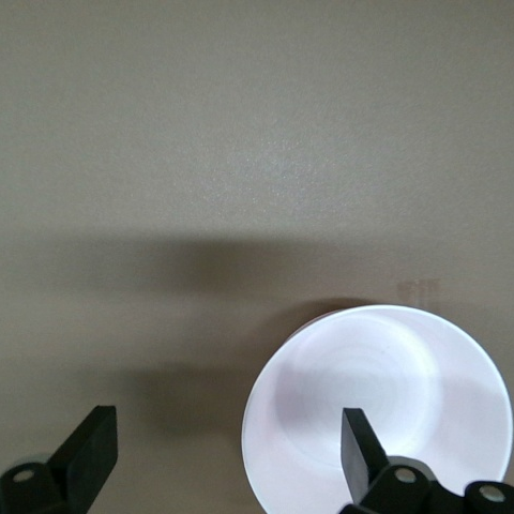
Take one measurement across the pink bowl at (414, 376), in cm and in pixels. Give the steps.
Real span ~ 11.6 cm
Edges: (242, 426), (504, 386)
Span in the image = sqrt((504 - 242)**2 + (426 - 386)**2) = 265 px
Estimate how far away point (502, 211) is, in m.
0.216
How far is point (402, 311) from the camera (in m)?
0.181
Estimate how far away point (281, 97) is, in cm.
20.8
